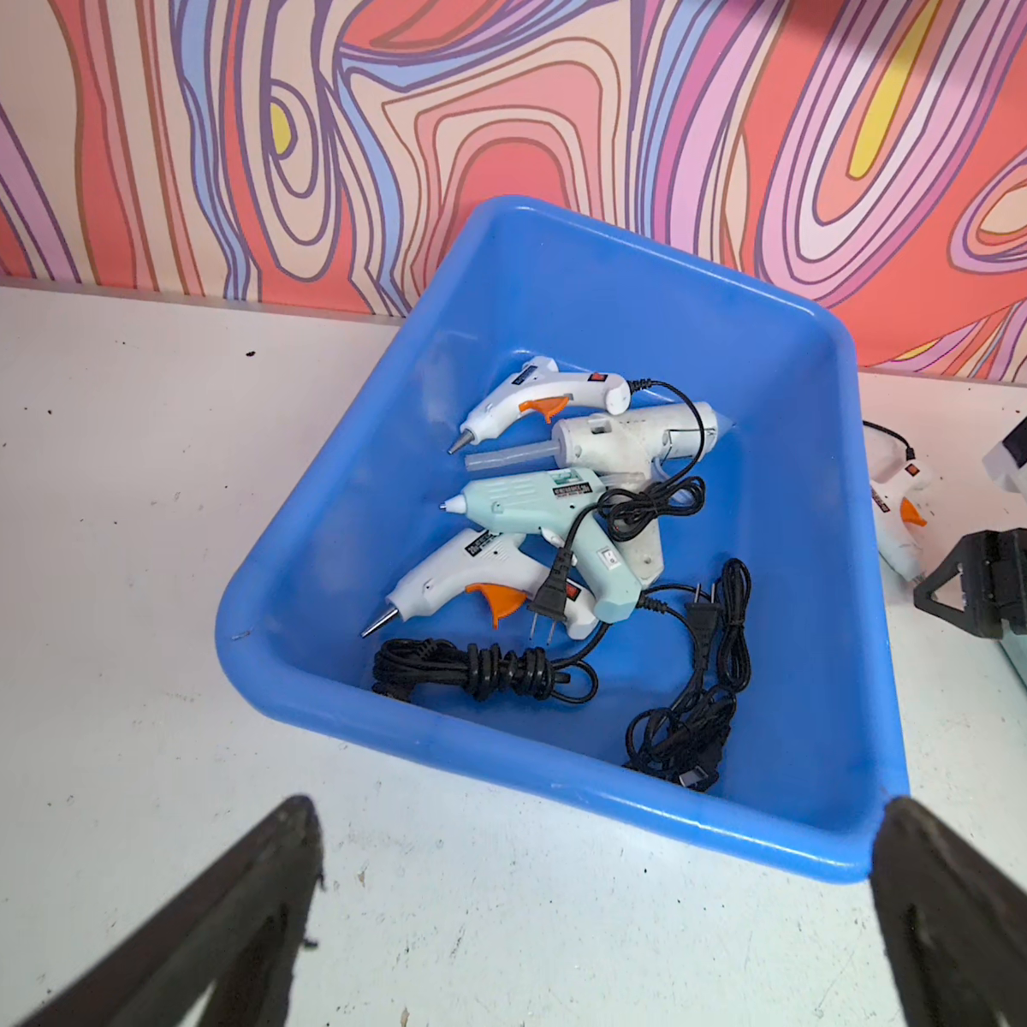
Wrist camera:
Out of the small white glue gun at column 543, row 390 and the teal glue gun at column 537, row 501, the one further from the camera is the small white glue gun.
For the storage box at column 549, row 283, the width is 30 centimeters.
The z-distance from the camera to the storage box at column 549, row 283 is 48 centimeters.
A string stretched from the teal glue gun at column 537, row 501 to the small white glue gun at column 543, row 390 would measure 12 centimeters.
